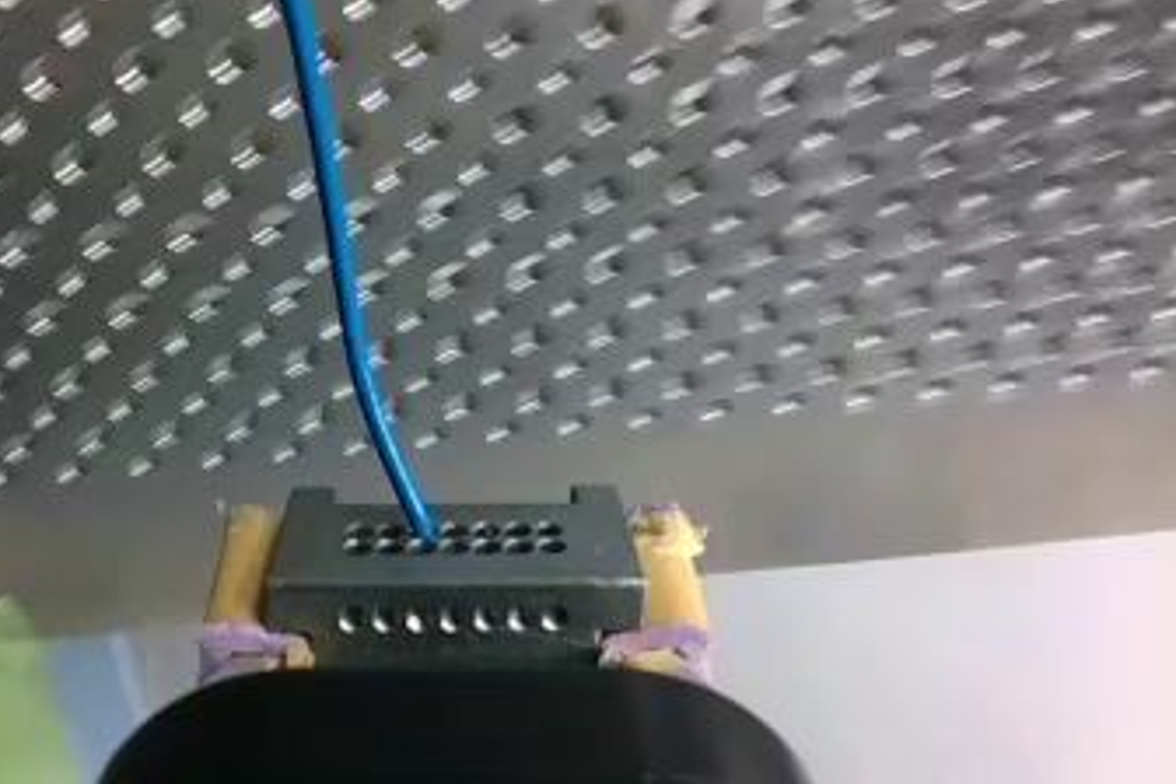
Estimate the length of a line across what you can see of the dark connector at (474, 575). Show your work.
Actual size ~ 3.6 cm
Edge pixels: (267, 575), (638, 575)
Size in pixels = 638 - 267 = 371 px
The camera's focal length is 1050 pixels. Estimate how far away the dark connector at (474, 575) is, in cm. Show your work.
Depth = focal length * actual size / size in pixels = 1050 * 3.6 / 371 = 10.2 cm
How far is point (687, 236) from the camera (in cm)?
25.8
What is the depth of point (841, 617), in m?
0.350
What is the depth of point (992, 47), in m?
0.234
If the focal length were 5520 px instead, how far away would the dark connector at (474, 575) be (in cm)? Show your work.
Depth = focal length * actual size / size in pixels = 5520 * 3.6 / 371 = 53.6 cm
